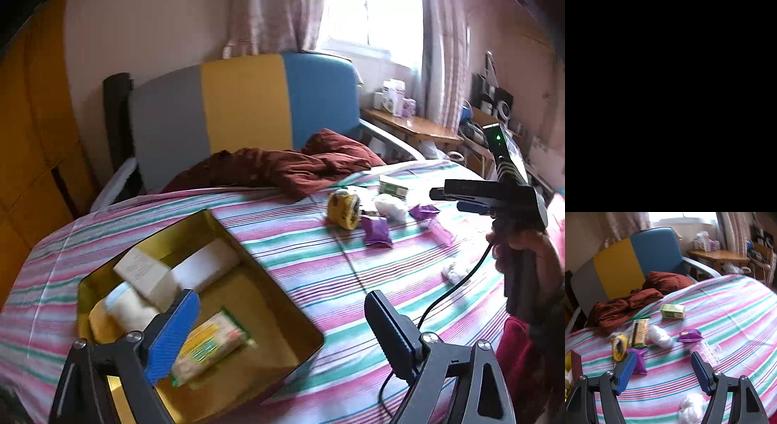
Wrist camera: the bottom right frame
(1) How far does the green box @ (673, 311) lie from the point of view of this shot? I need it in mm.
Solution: 284 millimeters.
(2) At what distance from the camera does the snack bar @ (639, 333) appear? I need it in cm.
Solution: 26.3 centimeters.
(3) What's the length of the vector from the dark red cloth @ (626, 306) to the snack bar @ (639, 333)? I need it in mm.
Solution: 136 millimeters.
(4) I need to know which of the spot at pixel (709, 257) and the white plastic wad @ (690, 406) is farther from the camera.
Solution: The spot at pixel (709, 257).
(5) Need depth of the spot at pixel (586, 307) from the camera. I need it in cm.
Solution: 75.5 centimeters.
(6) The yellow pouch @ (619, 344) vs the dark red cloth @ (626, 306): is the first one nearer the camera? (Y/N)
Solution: Y.
